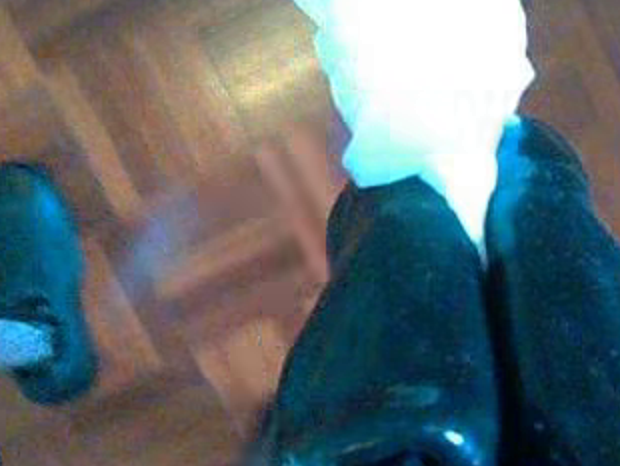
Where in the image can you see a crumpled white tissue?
(395, 9)

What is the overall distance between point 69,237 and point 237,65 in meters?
0.196

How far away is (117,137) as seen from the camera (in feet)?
2.214

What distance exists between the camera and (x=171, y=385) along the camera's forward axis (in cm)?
70.3

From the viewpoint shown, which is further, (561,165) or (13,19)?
(13,19)

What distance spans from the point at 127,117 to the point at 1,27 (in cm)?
12.1

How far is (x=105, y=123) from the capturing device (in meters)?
0.674

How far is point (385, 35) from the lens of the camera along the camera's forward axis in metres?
0.079

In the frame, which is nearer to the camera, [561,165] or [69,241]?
[561,165]

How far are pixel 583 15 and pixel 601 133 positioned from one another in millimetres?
93

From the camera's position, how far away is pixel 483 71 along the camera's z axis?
0.078 metres

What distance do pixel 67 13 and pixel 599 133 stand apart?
434mm

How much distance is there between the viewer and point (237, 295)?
681 mm

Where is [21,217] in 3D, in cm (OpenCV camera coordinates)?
(-22.5, -1.3, 65.8)

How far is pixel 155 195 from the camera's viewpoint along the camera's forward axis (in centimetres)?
67.9

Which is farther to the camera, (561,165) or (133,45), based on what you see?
(133,45)

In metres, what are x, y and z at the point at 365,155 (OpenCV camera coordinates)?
(0.005, -0.007, 0.075)

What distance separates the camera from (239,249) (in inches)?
26.60
